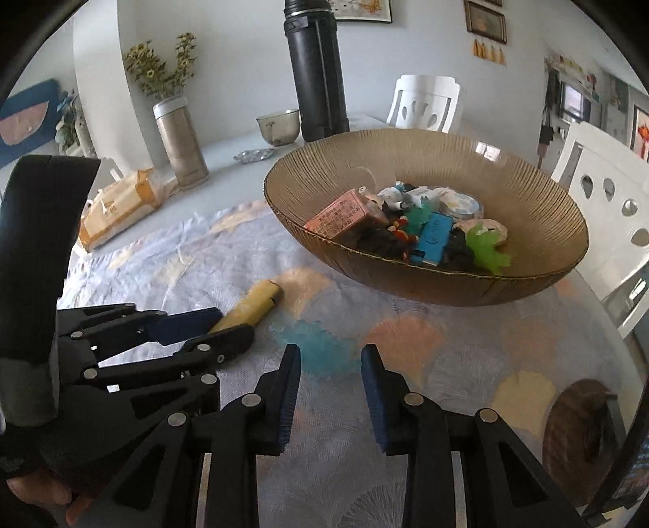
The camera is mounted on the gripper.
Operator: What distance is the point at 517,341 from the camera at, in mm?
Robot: Measured from the camera, the point at 517,341 is 132 mm away.
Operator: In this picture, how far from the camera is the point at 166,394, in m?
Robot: In this image, the depth of the point at 166,394 is roughly 0.078 m.
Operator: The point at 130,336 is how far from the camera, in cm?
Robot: The point at 130,336 has a depth from the camera of 11.7 cm.
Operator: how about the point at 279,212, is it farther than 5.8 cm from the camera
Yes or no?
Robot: yes
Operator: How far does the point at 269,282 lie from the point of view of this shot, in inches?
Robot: In camera coordinates, the point at 269,282 has a depth of 7.2 in.
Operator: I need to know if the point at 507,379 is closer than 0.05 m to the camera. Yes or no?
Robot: no
